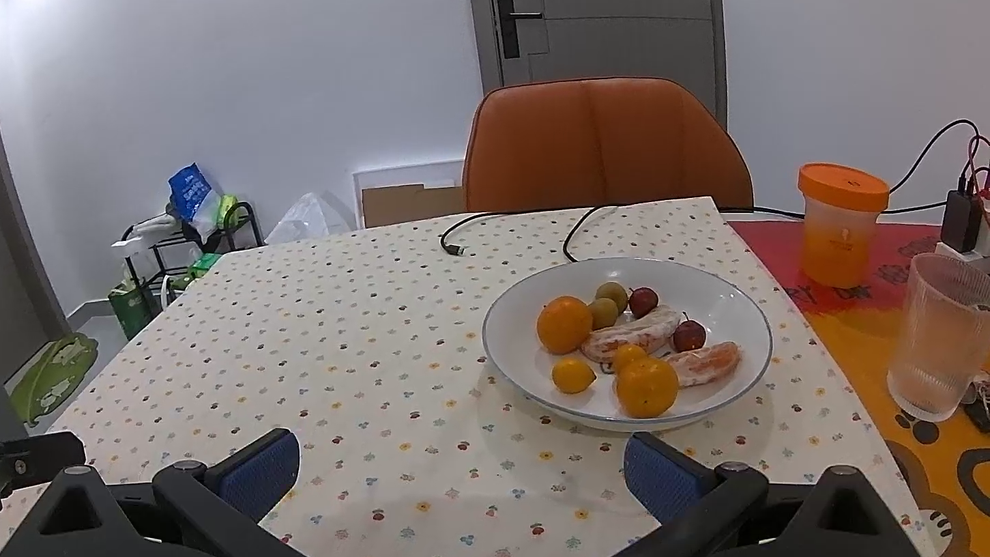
Input: If the small yellow fruit at <571, 374> were moved to the other side of the orange-lidded jar, which way would it travel in the picture, right or left?
Output: Right.
Input: If you traced a finger across the picture starting from its right side, would it hit the orange-lidded jar after the large orange at <563, 325>?
Output: No.
Input: Suppose I mirror this picture across its vertical axis. Would the white plate at <730, 315> then appear on the left or right?
Output: Left.
Input: With y growing downward, would a filter keeping objects whose y is smaller than the y of the orange-lidded jar keep the small yellow fruit at <571, 374>?
Output: No.
